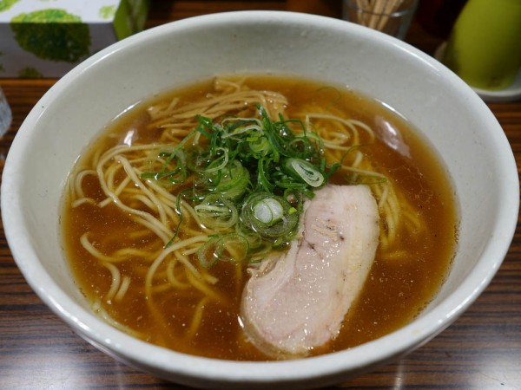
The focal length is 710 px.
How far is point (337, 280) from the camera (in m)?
0.268
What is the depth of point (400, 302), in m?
0.266
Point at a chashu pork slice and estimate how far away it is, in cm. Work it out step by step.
Location: (313, 274)
Endpoints: (265, 350), (367, 187)
Size in the image = sqrt((367 - 265)^2 + (350 - 187)^2) = 192 px
True size ≈ 7.3 cm
Distance = focal length * true size / size in the image = 710 * 7.3 / 192 = 27.0 cm
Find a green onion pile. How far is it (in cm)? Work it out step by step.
Location: (247, 182)
Endpoints: (177, 210), (321, 151)
Size in the image = sqrt((321 - 177)^2 + (210 - 151)^2) = 156 px
True size ≈ 6.4 cm
Distance = focal length * true size / size in the image = 710 * 6.4 / 156 = 29.1 cm
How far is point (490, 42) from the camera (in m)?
0.356
